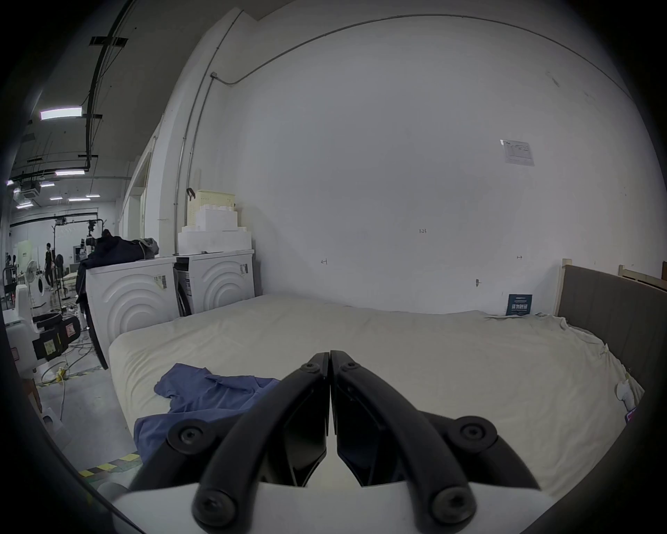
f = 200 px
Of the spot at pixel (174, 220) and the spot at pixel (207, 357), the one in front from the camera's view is the spot at pixel (207, 357).
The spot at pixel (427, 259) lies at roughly 1.061 m from the camera.
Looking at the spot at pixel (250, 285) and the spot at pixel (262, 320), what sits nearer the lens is the spot at pixel (262, 320).
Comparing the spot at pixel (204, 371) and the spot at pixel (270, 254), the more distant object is the spot at pixel (270, 254).
